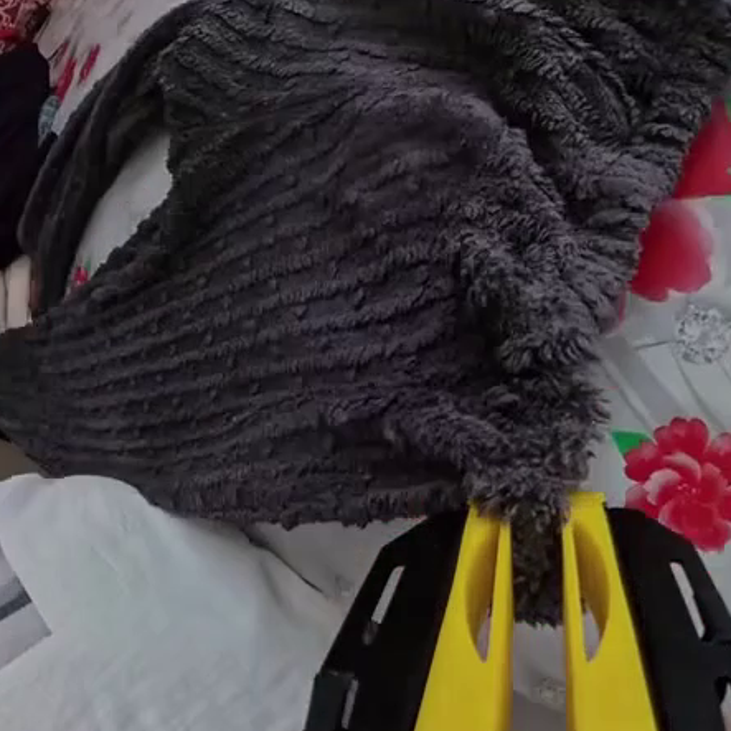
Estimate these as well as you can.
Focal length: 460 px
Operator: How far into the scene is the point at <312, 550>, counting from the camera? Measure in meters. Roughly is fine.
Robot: 0.42
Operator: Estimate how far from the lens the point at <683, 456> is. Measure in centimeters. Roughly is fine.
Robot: 22
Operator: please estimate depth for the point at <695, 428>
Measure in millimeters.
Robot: 220
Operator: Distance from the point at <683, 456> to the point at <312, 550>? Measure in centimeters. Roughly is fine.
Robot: 33
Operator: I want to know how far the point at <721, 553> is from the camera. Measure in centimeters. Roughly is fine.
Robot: 20
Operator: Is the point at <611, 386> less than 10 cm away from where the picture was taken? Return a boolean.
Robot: false
